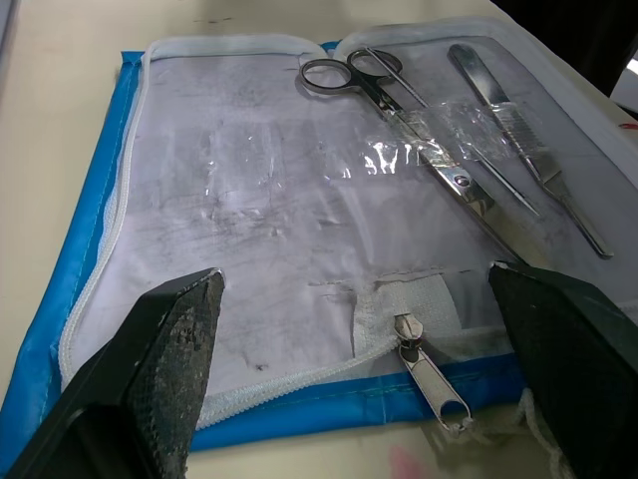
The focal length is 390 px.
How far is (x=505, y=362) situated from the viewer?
9.3 cm

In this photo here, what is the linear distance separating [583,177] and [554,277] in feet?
0.256

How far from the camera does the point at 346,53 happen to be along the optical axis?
18.4cm

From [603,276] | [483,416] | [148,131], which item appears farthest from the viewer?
[148,131]

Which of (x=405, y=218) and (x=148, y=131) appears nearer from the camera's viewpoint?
(x=405, y=218)

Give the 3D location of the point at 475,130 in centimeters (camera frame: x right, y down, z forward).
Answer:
(5.9, -4.0, 14.7)

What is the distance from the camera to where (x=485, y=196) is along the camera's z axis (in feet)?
0.411

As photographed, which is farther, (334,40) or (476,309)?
(334,40)

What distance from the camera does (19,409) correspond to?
0.286 ft

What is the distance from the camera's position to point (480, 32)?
19.3 cm

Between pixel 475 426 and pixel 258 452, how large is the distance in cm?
4.9

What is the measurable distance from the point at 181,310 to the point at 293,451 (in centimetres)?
4.4

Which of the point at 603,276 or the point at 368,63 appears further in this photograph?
the point at 368,63

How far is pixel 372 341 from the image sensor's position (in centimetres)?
9.9

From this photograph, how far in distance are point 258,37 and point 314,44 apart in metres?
0.028

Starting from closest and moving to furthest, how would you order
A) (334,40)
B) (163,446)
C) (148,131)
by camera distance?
1. (163,446)
2. (148,131)
3. (334,40)

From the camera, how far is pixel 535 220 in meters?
0.121

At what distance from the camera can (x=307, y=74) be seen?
0.582 ft

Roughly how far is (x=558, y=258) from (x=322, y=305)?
0.229 ft

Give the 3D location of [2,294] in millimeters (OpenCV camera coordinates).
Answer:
(-92, 17, 113)

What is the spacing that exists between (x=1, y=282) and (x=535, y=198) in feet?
0.555

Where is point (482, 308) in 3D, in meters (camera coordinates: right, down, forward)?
(0.043, 0.019, 0.102)

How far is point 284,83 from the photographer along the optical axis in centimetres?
17.4
